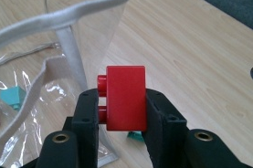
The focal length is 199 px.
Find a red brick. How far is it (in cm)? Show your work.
Position in the image: (125, 98)
Edges: (122, 65), (122, 131)
Size in the image = 131 - 65 = 66 px
Actual size ≈ 3.2 cm
Distance from the camera = focal length * actual size / size in the image = 199 * 3.2 / 66 = 9.6 cm
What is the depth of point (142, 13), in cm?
42.6
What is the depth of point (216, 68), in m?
0.353
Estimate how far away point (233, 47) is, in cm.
37.7
